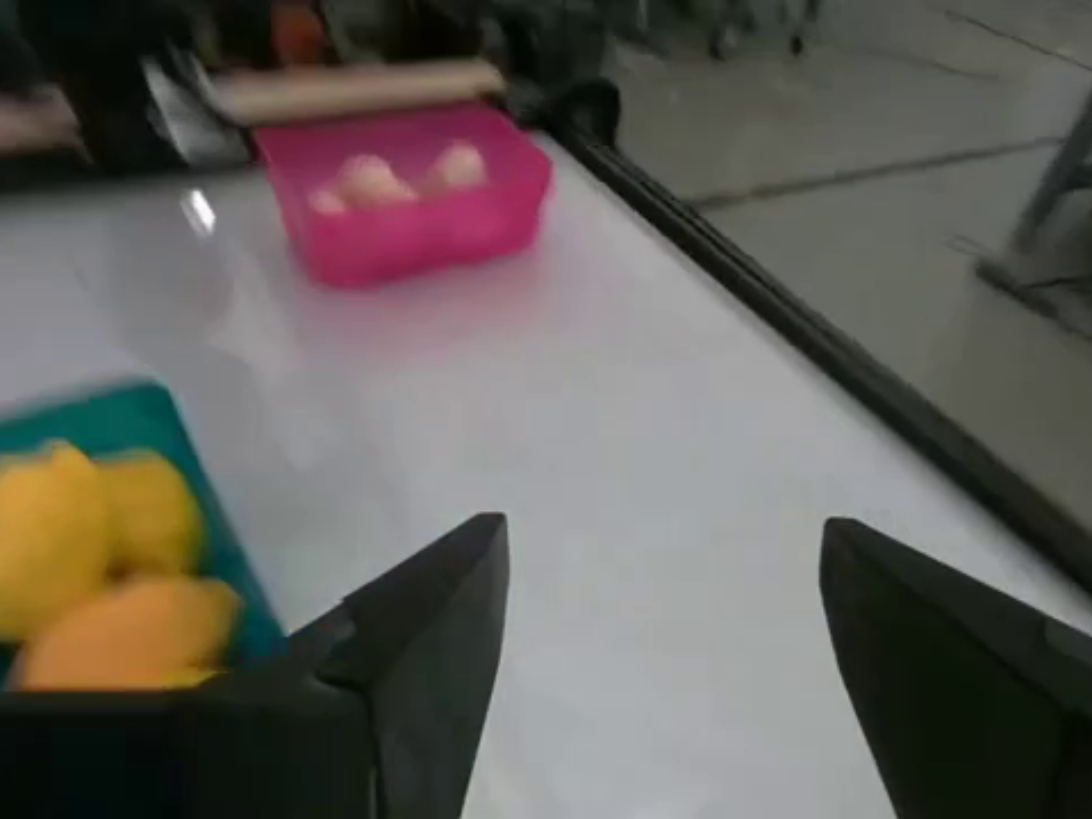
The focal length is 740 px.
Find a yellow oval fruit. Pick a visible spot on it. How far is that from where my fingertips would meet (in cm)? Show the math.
Where the fingertips would meet: at (674, 539), depth ≈ 10.9 cm
Yellow oval fruit: at (35, 569), depth ≈ 26.3 cm
Forward = object depth − fingertip depth = 26.3 − 10.9 = 15.4 cm
Right of the fingertips ≈ -21.5 cm
Down from the fingertips ≈ 3.8 cm
Distance = √(forward² + right² + down²) = √(15.4² + (-21.5)² + 3.8²) = 26.7 cm
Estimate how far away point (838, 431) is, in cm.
46.7
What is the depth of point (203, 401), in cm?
41.7
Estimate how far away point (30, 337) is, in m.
0.438
